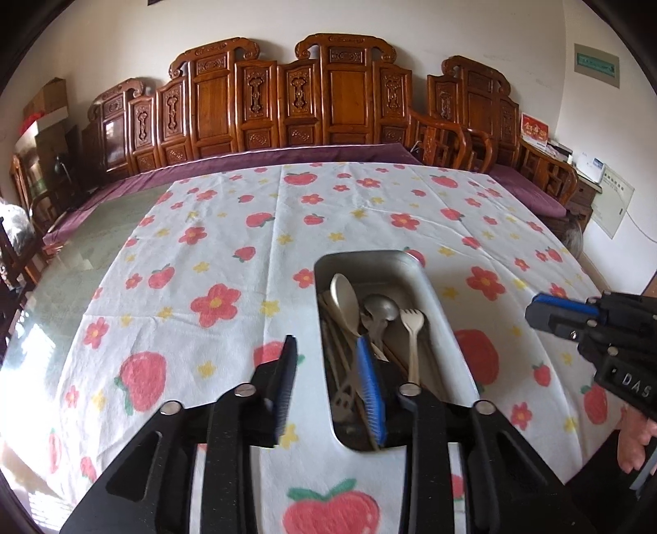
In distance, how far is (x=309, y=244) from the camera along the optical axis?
0.385 metres

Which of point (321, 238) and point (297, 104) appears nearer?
point (321, 238)

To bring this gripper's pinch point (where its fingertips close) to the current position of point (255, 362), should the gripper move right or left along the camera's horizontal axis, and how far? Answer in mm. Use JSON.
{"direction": "left", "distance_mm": 75}

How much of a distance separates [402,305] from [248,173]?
0.533m

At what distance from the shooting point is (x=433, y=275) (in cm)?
33.9

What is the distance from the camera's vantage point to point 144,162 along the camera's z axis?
42.05 inches

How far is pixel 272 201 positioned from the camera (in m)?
0.486

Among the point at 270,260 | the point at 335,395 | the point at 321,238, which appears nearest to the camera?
the point at 335,395

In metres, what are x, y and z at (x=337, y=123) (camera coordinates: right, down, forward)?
(0.049, -0.790, 1.109)

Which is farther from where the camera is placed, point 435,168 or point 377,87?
point 377,87

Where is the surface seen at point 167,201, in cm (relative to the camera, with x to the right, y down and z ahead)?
(-40.3, -19.5, 52.0)

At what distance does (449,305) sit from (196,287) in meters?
0.342

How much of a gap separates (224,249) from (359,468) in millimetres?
350

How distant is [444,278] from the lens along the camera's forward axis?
0.336m

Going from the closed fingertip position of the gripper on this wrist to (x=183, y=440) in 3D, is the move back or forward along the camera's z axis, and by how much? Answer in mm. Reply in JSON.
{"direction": "back", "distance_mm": 72}

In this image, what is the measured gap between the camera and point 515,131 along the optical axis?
109.3 cm

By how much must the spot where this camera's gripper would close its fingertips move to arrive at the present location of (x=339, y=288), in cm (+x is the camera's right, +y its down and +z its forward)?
(1.2, -2.6, 12.3)

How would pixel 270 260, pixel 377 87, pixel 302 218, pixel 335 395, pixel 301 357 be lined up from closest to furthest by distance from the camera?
pixel 335 395
pixel 301 357
pixel 270 260
pixel 302 218
pixel 377 87

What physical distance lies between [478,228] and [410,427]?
0.486 meters

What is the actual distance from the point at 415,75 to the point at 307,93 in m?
0.618

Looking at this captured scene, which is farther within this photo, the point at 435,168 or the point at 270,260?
the point at 435,168

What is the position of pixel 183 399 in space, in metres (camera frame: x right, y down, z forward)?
(-0.149, 0.124, 0.208)

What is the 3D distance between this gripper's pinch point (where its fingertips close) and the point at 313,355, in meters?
0.132

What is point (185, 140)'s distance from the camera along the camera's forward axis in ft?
3.463

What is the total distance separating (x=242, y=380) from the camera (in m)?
0.231

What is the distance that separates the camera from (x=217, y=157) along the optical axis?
107.6cm

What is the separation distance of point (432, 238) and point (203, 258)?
37.9 centimetres
